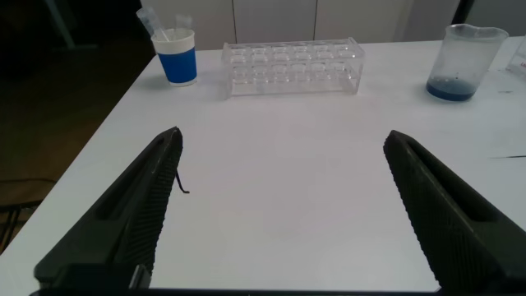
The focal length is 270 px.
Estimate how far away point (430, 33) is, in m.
1.197
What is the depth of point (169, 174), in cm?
10.3
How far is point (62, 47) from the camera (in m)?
2.842
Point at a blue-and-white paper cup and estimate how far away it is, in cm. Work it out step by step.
Location: (176, 52)
Endpoints: (172, 29), (175, 86)
Size in pixels = √((175 − 172)² + (86 − 29)²) = 57 px
Physical size ≈ 10.8 cm
Distance = focal length × physical size ÷ size in pixels = 270 × 10.8 ÷ 57 = 51.2 cm
